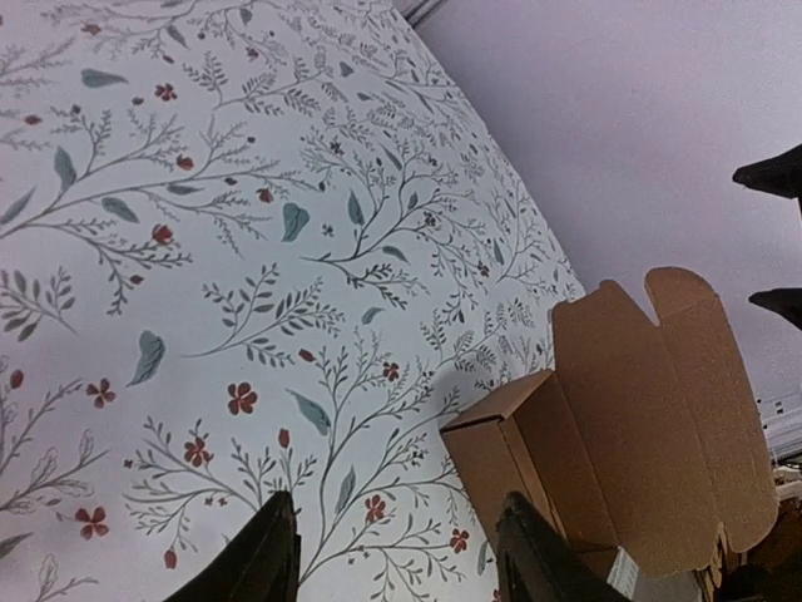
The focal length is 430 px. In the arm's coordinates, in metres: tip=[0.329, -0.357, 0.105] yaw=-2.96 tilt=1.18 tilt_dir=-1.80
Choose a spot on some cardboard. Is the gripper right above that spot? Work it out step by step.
Cardboard: at (633, 444)
Going straight down, the gripper lands at: (219, 513)
Offset right in the image ≈ 0.261 m
Offset up in the image ≈ 0.052 m
Image right, in the arm's axes = (cos(yaw), sin(yaw)) = (cos(-2.96), sin(-2.96)) = (-0.984, -0.181)
Image up, in the arm's axes = (-sin(yaw), cos(yaw)) = (0.181, -0.984)
Move = offset right * image right + offset up * image up = 0.261 * (-0.984, -0.181) + 0.052 * (0.181, -0.984) = (-0.247, -0.098) m
New position = tip + move = (0.329, -0.357) + (-0.247, -0.098) = (0.082, -0.455) m
Distance to move = sqrt((-0.247)^2 + (-0.098)^2) = 0.266 m
Lined up (within 0.02 m)? 0.266 >= 0.02, so no
